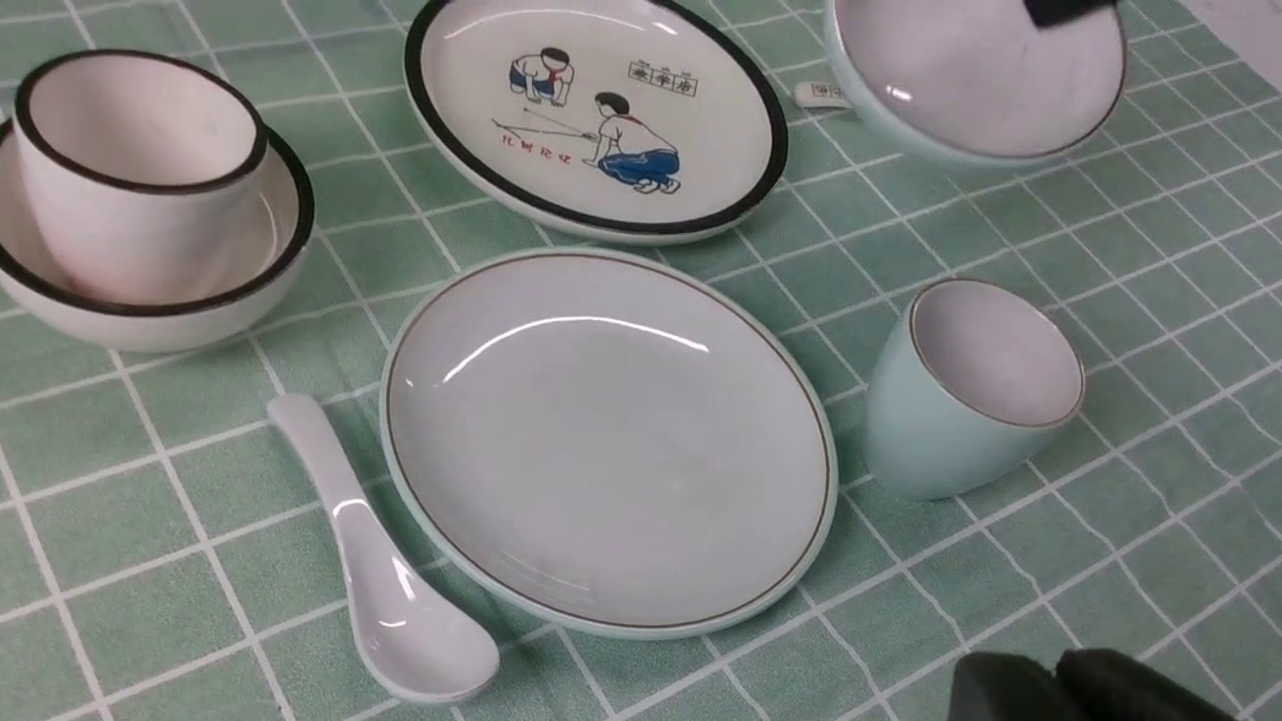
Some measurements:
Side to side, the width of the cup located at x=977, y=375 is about 9.2 cm.
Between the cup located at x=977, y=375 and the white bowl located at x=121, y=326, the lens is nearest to the white bowl.
